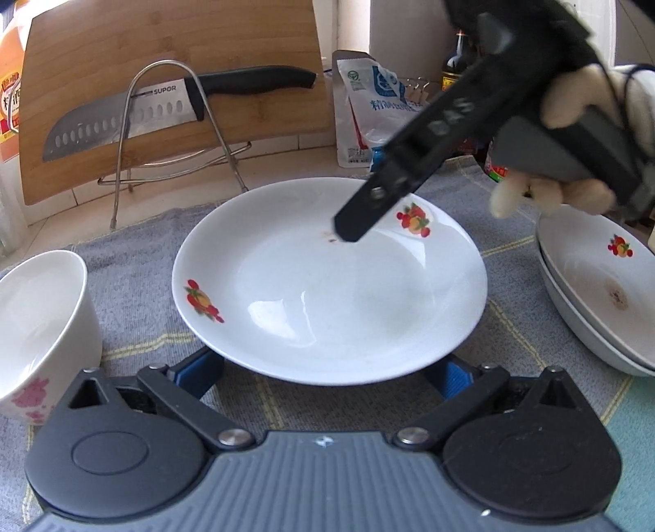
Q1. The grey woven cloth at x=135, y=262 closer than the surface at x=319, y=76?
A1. yes

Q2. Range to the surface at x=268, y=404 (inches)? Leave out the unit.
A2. 5.3

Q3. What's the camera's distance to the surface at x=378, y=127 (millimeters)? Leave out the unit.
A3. 329

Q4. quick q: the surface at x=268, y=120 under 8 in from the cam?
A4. no

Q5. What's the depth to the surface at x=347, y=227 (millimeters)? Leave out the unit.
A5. 161

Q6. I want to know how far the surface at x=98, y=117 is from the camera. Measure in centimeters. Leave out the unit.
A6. 20.8

